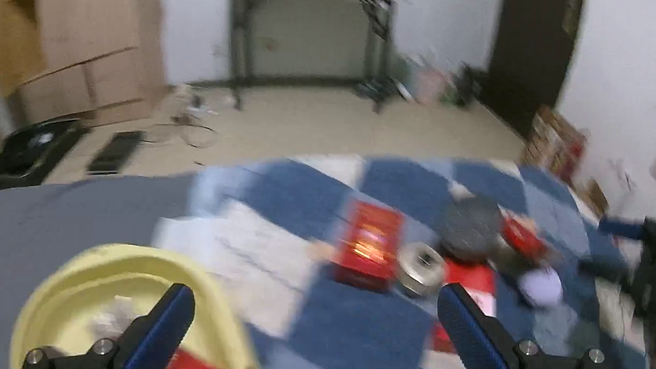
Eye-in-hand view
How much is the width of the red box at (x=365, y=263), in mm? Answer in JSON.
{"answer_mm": 51}
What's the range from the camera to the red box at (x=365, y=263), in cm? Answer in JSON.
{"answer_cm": 24.9}
